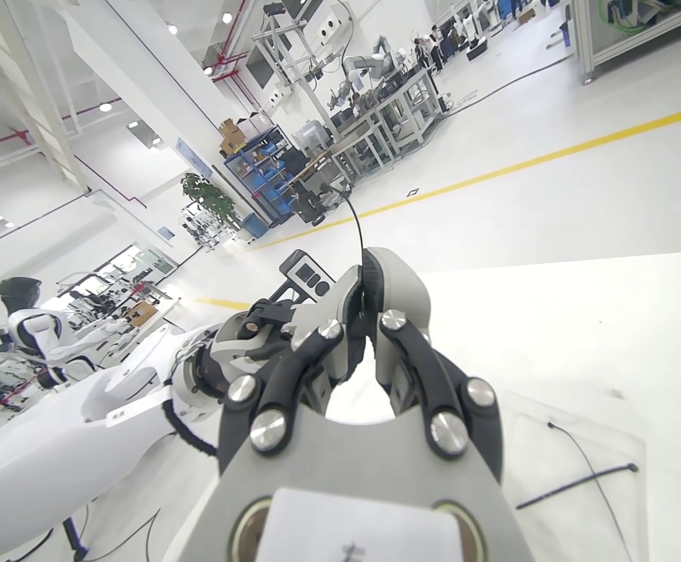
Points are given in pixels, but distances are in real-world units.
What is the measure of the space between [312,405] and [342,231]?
2916 mm

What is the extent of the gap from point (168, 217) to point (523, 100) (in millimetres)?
7100

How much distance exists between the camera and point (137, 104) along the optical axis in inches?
149.34

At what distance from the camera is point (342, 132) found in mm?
3859

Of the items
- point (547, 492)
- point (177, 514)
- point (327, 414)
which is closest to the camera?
point (547, 492)

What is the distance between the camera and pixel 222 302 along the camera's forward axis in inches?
139.26

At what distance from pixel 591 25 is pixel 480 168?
133.1 centimetres

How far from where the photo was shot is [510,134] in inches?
89.07

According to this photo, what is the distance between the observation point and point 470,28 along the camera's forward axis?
4653mm

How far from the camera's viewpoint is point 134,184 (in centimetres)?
537.2

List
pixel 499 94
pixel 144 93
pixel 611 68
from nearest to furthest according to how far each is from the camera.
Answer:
pixel 611 68 < pixel 499 94 < pixel 144 93

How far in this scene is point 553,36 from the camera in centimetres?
353.3

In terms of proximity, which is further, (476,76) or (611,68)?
(476,76)

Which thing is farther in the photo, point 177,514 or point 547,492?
point 177,514

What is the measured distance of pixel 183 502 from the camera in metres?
1.35

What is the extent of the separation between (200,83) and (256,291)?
3872mm

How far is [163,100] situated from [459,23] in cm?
547.2

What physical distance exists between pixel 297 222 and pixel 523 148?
11.719ft

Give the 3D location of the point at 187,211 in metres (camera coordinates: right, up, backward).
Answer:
(-4.092, 1.204, -5.558)

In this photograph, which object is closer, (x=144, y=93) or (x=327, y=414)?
(x=327, y=414)

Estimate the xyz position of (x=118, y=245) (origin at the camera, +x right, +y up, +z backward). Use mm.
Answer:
(-5284, 386, -5175)

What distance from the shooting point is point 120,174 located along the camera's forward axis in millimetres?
5222

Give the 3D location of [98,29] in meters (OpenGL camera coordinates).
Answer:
(-3.614, 3.212, -3.197)
